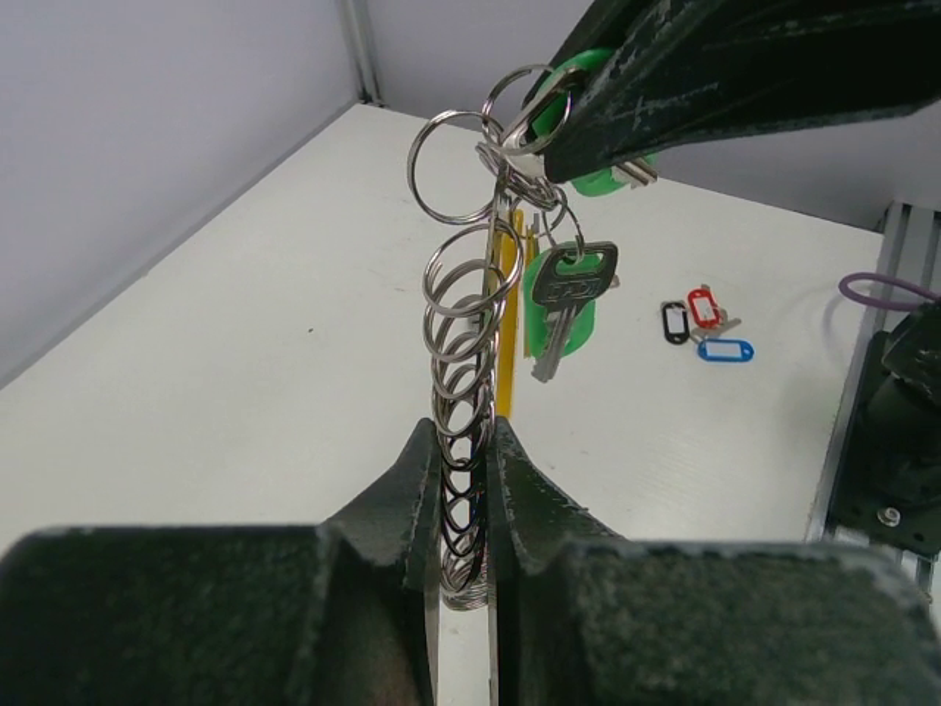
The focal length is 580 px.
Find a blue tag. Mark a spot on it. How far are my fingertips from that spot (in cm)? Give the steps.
Where the fingertips would meet: at (471, 428), depth ≈ 14.9 cm
Blue tag: at (713, 349), depth ≈ 51.9 cm
Ahead = object depth − fingertip depth = 51.9 − 14.9 = 37.0 cm
Right of the fingertips ≈ 21.9 cm
Down from the fingertips ≈ -2.7 cm
Straight-line distance = √(ahead² + right² + down²) = √(37.0² + 21.9² + (-2.7)²) = 43.1 cm
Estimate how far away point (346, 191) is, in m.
0.720
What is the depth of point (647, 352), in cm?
52.7
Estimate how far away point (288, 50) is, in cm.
75.3
